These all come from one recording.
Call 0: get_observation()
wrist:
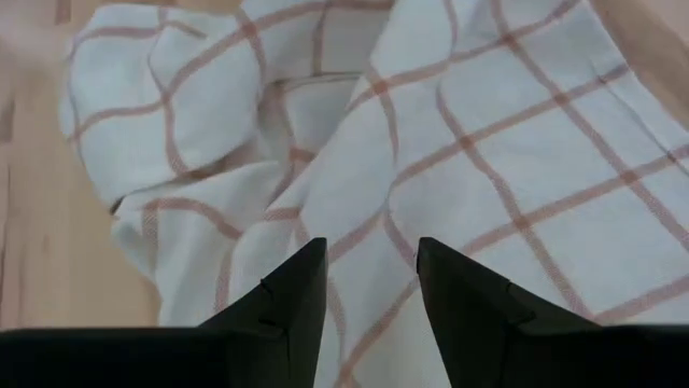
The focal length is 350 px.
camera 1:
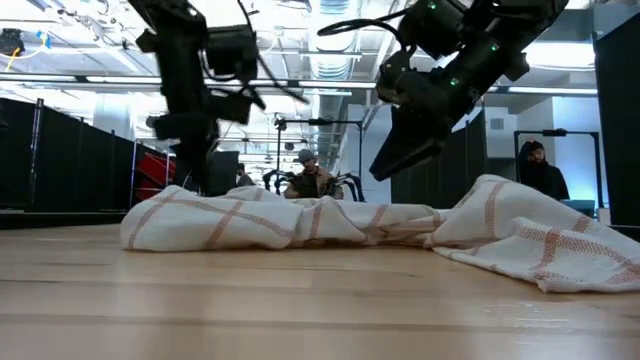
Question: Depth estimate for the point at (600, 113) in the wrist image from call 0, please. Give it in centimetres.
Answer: about 21.0 centimeters

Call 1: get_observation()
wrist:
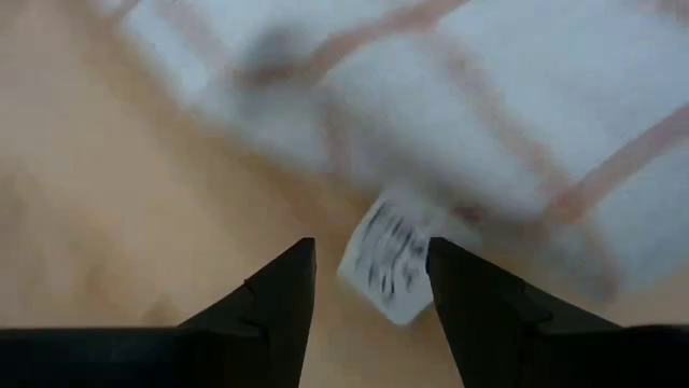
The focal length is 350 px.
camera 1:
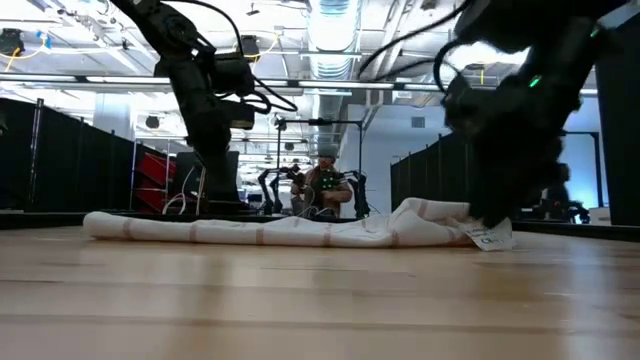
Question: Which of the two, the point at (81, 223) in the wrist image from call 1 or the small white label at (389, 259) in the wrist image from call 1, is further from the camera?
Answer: the point at (81, 223) in the wrist image from call 1

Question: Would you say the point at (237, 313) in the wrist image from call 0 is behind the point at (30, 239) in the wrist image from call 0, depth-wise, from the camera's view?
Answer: no

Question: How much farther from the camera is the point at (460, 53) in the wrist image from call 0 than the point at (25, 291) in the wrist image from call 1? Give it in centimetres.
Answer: 5.2 centimeters

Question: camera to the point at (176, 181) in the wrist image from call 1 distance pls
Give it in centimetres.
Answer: about 15.6 centimeters

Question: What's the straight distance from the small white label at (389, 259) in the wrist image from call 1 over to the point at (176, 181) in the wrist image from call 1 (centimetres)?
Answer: about 10.1 centimeters

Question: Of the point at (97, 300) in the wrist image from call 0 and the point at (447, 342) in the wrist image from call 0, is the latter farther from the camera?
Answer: no

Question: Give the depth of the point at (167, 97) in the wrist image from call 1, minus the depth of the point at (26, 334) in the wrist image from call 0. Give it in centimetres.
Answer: 12.5 centimeters

